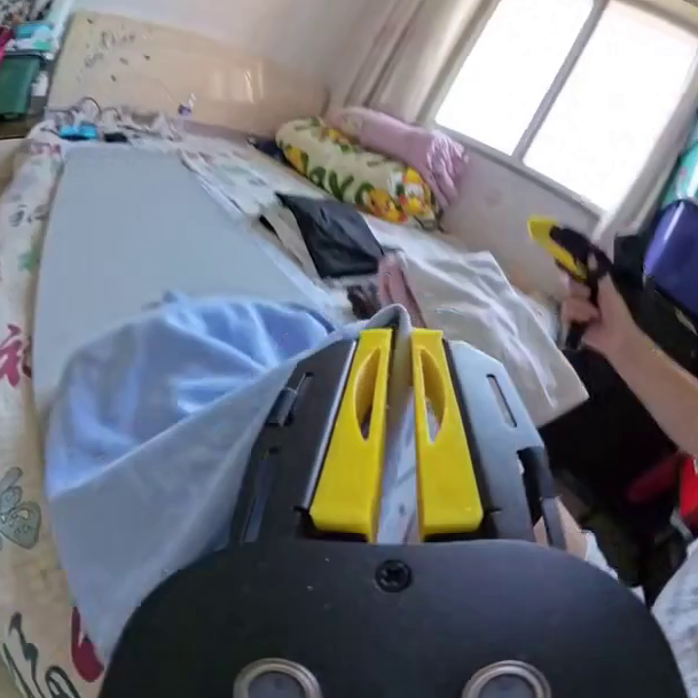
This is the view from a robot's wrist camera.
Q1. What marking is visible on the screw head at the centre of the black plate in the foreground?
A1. A cross-shaped recess.

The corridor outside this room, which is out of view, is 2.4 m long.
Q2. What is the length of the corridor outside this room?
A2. The corridor outside this room is 2.4 m long.

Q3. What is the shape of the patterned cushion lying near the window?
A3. Long and roughly cylindrical.

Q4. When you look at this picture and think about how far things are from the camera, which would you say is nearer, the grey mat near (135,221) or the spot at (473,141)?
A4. the grey mat near (135,221)

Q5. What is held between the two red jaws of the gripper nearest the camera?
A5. The jaws are yellow; they hold light-coloured fabric.

